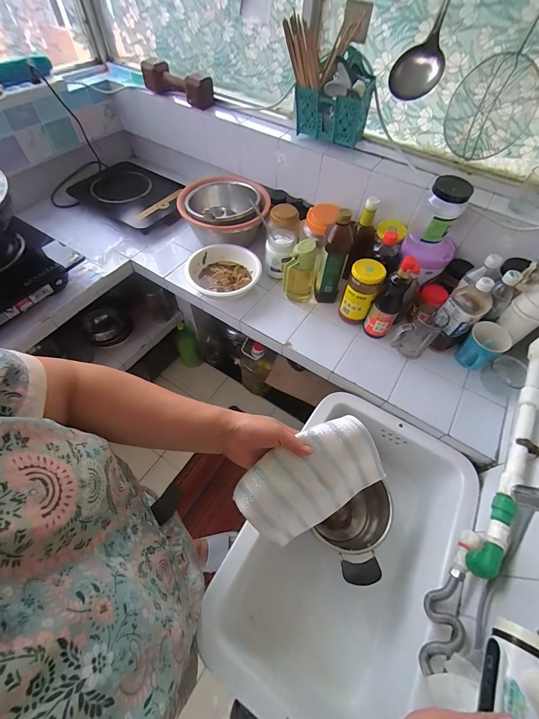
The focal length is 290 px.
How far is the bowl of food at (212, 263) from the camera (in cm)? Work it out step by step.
Opposite edges: (184, 271), (262, 271)
True size ≈ 23.9 cm
Size in the image = 262 − 184 = 78 px
Depth = focal length × true size ÷ size in the image = 290 × 23.9 ÷ 78 = 88.9 cm
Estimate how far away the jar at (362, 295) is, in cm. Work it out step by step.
Opposite edges: (373, 259), (351, 323)
True size ≈ 18.6 cm
Size in the image = √((373 − 351)² + (323 − 259)²) = 68 px
Depth = focal length × true size ÷ size in the image = 290 × 18.6 ÷ 68 = 79.3 cm
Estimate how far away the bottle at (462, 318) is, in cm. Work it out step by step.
Opposite edges: (494, 282), (430, 347)
True size ≈ 22.8 cm
Size in the image = √((494 − 430)² + (347 − 282)²) = 91 px
Depth = focal length × true size ÷ size in the image = 290 × 22.8 ÷ 91 = 72.7 cm
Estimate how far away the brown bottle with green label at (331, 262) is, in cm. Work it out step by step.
Opposite edges: (347, 208), (320, 303)
True size ≈ 27.2 cm
Size in the image = √((347 − 320)² + (303 − 208)²) = 99 px
Depth = focal length × true size ÷ size in the image = 290 × 27.2 ÷ 99 = 79.7 cm
